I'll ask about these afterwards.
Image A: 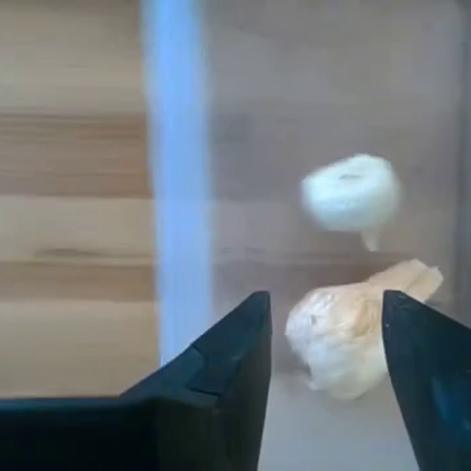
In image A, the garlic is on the right.
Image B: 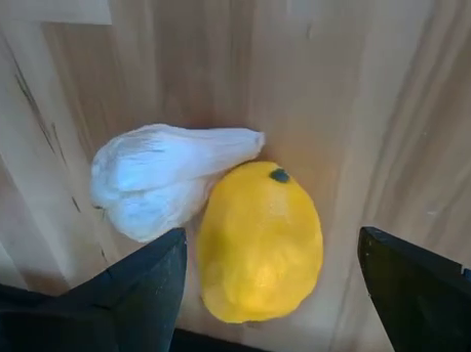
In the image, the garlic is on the left.
